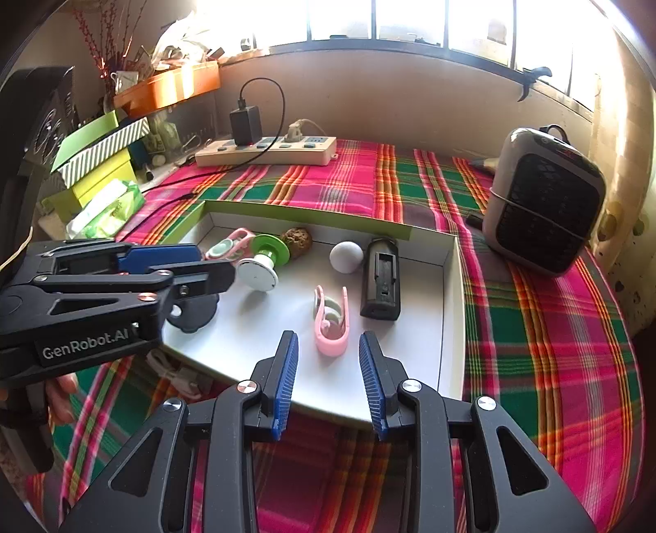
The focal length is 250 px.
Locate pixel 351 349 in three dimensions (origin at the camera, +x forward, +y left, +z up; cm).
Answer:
(15.7, -1.7, -4.8)

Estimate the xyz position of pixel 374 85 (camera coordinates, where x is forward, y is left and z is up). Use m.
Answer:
(0.380, -0.095, 0.368)

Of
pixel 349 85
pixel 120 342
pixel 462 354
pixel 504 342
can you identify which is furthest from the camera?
pixel 349 85

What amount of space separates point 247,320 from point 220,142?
15.92 inches

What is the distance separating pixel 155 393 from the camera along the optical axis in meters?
0.133

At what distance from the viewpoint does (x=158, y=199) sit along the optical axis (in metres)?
0.319

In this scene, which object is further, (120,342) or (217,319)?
(217,319)

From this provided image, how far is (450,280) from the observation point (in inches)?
6.72

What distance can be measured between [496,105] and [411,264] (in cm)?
41.1

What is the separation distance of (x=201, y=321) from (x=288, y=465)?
0.112 m

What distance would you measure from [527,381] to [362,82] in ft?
1.729

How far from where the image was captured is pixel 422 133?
0.415 metres

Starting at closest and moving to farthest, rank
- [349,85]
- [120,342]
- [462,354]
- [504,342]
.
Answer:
1. [120,342]
2. [462,354]
3. [504,342]
4. [349,85]

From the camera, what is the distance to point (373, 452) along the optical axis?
0.371ft

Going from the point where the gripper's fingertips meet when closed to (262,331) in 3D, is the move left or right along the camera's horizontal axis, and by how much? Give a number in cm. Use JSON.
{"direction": "left", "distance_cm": 4.5}

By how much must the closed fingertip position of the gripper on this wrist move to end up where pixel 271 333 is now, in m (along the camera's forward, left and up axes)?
(0.037, 0.038, -0.003)

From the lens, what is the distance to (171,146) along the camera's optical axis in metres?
0.428

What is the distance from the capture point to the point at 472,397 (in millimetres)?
128

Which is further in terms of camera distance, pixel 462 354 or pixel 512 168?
pixel 512 168

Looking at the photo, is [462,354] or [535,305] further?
[535,305]

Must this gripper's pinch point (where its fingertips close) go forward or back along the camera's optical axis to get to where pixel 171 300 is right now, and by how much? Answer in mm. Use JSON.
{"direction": "back", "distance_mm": 35}

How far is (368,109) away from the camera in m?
0.420

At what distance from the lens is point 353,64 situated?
1.185ft

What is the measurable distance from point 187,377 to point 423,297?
0.176 m

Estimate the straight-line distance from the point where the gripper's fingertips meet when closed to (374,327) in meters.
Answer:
0.049

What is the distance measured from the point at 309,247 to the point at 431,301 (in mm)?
106

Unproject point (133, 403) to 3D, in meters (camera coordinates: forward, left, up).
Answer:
(0.125, 0.139, -0.093)
